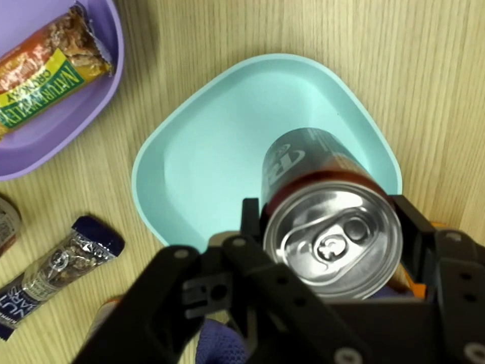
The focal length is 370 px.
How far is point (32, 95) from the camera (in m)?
0.245
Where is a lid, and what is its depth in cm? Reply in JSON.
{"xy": [334, 235], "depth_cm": 14.7}
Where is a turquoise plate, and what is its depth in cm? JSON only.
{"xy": [278, 94], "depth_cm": 28.0}
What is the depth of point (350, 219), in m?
0.145
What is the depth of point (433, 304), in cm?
9.2
